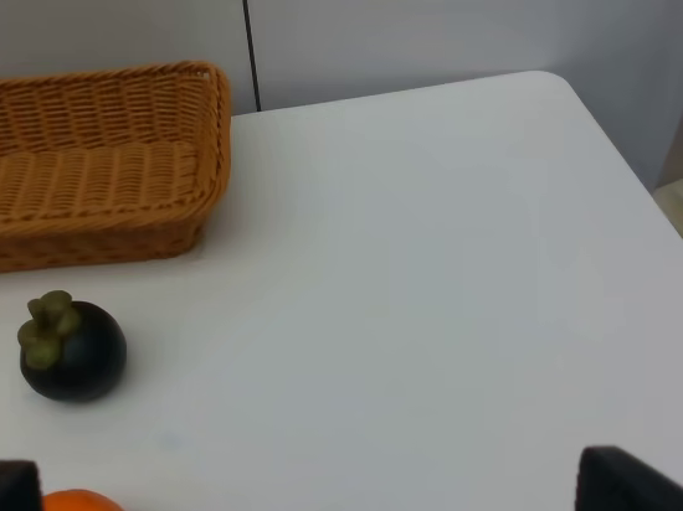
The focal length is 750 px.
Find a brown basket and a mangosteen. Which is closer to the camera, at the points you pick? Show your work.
Brown basket: at (16, 174), depth ≈ 64.7 cm
Mangosteen: at (71, 341), depth ≈ 44.3 cm
Comparison: 44.3 < 64.7
Closer to the camera: mangosteen
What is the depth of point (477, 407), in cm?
45.1
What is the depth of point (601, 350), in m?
0.473
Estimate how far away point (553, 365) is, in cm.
46.8
